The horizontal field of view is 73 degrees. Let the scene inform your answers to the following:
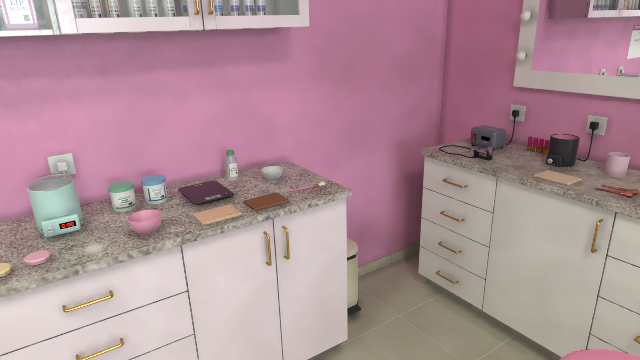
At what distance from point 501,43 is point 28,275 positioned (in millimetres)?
2341

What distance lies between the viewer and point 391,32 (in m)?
2.39

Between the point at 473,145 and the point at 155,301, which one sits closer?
the point at 155,301

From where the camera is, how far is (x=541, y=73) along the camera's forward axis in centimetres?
216.0

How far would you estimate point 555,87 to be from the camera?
6.947ft

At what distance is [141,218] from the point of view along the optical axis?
150.9 cm

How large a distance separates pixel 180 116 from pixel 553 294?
1788 millimetres

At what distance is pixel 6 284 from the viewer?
3.907 feet

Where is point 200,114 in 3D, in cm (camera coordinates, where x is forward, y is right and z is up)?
(191.0, -52.6, 28.8)

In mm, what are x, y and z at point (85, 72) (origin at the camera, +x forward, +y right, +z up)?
(1623, -877, 402)

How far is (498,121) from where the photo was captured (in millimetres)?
2450

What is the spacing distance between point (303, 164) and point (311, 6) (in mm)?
779

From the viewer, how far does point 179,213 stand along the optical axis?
161.7 centimetres

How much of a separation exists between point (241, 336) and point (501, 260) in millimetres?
1255

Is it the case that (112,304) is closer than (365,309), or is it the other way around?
(112,304)

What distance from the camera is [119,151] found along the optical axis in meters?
1.76

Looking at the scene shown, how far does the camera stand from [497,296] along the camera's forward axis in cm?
214.2

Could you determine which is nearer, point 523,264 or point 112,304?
point 112,304

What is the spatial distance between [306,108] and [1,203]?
1337mm

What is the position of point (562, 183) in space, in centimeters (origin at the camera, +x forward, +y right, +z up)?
(177.5, 99.1, -1.4)

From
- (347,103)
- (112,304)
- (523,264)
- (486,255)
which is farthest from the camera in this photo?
(347,103)

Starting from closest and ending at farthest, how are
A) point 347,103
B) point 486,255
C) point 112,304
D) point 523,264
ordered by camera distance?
1. point 112,304
2. point 523,264
3. point 486,255
4. point 347,103

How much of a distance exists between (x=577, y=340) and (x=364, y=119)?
1.45 metres
